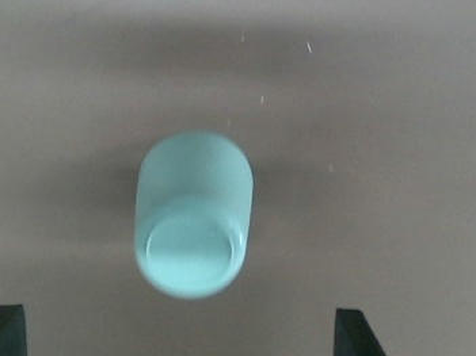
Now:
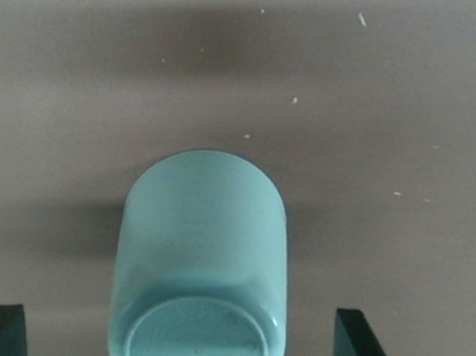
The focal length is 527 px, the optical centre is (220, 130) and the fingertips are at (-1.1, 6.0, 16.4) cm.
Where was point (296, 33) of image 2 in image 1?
[280, 50]
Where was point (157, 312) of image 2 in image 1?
[167, 224]
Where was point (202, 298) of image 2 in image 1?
[195, 215]
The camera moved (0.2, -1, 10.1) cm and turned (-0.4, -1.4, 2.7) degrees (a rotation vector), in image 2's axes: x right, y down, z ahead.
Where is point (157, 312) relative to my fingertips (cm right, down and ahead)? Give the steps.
Same point in image 1: (167, 224)
Lens distortion: small
Without the rotation = (167, 224) rotated by (0.4, 1.4, -2.7) degrees = (184, 222)
Disparity in y = 222 - 312 = -90 px
Pixels from centre = 222 - 130 = 92 px
Depth = (focal length * move down - pixels from centre * move ahead) / disparity = (527 * (-1) - 92 * 10.1) / (-90) = (-527 - 929.2) / (-90) = -1456.2 / (-90) = 16.2 cm
Right of the camera = (x - centre x) * depth / focal length = (157 - 220) * 16.2 / 527 = -1.9 cm
Down from the camera = (y - centre y) * depth / focal length = (312 - 130) * 16.2 / 527 = 5.6 cm
From the fingertips = (right, down, depth) - fingertips = (-1.9, 5.6, 16.2) - (-1.1, 6.0, 16.4) = (-0.8, -0.4, -0.2) cm
Between the fingers? yes
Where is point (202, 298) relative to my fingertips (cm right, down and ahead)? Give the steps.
Same point in image 1: (195, 215)
Lens distortion: small
Without the rotation = (195, 215) rotated by (0.4, 1.4, -2.7) degrees = (212, 212)
Disparity in y = 212 - 298 = -86 px
Pixels from centre = 212 - 130 = 82 px
Depth = (focal length * move down - pixels from centre * move ahead) / disparity = (527 * (-1) - 82 * 10.1) / (-86) = (-527 - 828.2) / (-86) = -1355.2 / (-86) = 15.8 cm
Right of the camera = (x - centre x) * depth / focal length = (202 - 220) * 15.8 / 527 = -0.5 cm
Down from the camera = (y - centre y) * depth / focal length = (298 - 130) * 15.8 / 527 = 5.0 cm
From the fingertips = (right, down, depth) - fingertips = (-0.5, 5.0, 15.8) - (-1.1, 6.0, 16.4) = (0.6, -1.0, -0.6) cm
Between the fingers? yes
